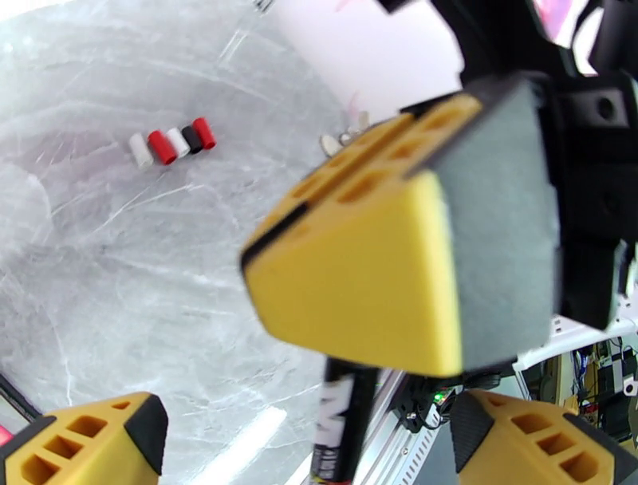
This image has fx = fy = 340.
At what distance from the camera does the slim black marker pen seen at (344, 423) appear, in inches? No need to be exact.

3 inches

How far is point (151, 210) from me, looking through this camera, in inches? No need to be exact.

11 inches

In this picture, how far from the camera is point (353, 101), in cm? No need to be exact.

63 centimeters

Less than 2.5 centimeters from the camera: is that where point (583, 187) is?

No

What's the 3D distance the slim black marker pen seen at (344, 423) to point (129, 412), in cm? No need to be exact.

6 centimeters

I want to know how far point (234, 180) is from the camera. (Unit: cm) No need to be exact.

37 centimeters

